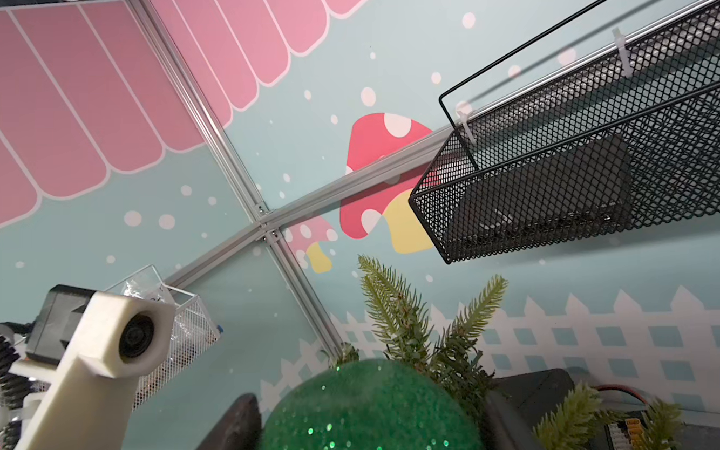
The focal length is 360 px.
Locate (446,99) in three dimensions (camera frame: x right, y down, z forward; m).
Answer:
(0.116, -0.157, 0.475)

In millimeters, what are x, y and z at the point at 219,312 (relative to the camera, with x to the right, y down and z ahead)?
(-284, 164, 752)

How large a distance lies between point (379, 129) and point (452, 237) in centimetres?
26.9

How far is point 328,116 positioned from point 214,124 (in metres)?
0.312

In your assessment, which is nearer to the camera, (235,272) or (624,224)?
(624,224)

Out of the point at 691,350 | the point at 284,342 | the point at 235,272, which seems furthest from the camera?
the point at 284,342

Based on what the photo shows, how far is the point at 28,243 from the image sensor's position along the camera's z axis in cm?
58.3

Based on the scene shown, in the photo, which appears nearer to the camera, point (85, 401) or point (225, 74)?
point (85, 401)

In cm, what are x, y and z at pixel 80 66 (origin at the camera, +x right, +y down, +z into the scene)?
(-50.3, -26.8, 66.7)

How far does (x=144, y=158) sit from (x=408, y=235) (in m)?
0.524

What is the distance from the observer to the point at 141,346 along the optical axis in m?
0.172

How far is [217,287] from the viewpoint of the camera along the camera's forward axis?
75.6 centimetres

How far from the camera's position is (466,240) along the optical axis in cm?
34.8

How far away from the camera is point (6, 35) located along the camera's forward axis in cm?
60.5

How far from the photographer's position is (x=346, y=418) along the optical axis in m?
0.079

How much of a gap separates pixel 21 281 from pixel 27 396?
54.8 centimetres

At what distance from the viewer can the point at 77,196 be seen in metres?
0.633

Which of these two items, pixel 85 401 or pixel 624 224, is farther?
pixel 624 224

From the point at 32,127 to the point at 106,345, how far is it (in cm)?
65.7

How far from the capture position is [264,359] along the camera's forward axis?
0.799m

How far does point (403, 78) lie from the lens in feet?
1.668

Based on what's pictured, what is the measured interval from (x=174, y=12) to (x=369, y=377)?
0.856 meters

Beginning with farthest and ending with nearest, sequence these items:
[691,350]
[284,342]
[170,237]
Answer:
1. [284,342]
2. [170,237]
3. [691,350]
